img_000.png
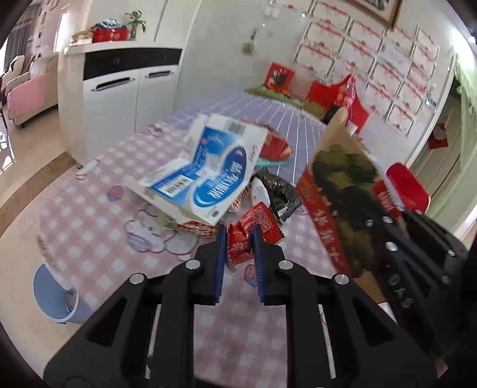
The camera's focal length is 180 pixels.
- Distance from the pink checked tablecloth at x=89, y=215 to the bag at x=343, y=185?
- 26.3 cm.
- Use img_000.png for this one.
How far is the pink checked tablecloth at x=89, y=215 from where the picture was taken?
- 15.6 cm.
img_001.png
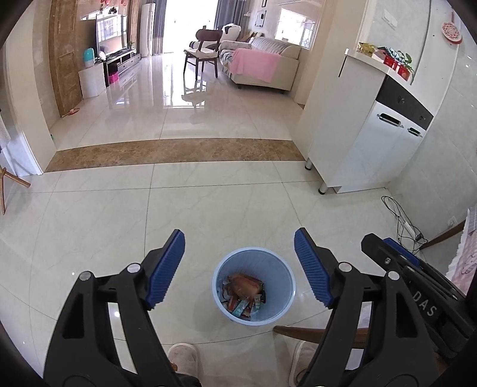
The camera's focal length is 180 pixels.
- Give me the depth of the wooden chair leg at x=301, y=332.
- 42.4 cm.
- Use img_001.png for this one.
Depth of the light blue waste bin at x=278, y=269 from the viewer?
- 54.5 cm.
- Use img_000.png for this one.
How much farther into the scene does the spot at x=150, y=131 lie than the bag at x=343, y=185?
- 16.8 cm.
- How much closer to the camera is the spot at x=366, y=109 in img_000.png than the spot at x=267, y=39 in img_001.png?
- 156.3 cm.
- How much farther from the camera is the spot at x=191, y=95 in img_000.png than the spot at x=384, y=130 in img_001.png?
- 63.4 cm.
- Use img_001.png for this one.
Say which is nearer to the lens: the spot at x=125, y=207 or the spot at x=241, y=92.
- The spot at x=125, y=207.
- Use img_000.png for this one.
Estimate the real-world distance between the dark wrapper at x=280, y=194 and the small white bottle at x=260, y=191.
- 3.6 cm.
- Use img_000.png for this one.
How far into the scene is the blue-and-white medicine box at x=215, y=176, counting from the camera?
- 25.9 cm.
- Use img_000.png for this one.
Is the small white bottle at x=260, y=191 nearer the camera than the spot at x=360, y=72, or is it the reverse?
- The small white bottle at x=260, y=191.
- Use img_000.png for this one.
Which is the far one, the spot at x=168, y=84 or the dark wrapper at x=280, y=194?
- The spot at x=168, y=84.
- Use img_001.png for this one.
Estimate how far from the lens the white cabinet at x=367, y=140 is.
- 80.3 cm.
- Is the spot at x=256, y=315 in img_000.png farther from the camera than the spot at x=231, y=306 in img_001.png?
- No.
